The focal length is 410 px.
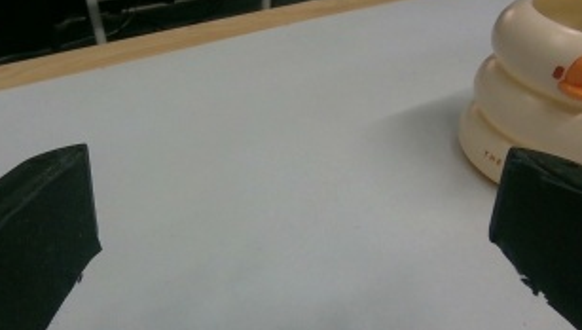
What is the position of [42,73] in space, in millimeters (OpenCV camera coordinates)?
(-242, -89, 376)

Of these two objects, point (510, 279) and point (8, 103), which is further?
point (8, 103)

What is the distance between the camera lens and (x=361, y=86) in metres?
0.354

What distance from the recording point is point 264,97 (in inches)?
13.14

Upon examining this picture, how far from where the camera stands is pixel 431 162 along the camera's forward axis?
28.2 centimetres

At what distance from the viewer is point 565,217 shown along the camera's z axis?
0.075 m

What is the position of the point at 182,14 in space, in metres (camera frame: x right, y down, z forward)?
(-0.555, -0.773, 2.036)

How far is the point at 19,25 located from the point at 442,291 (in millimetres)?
1868

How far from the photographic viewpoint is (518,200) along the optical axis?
0.084 m

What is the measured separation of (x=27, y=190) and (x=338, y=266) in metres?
0.172

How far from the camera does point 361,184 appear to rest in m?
0.262

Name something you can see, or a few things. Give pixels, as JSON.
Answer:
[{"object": "cream ring-shaped holder", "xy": [565, 99]}]

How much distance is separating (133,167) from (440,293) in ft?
0.630

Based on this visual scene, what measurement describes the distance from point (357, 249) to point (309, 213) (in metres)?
0.034

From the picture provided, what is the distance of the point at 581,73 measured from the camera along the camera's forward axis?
200mm

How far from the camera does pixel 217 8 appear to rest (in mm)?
2108

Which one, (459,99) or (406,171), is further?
(459,99)

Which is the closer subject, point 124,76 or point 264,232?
point 264,232
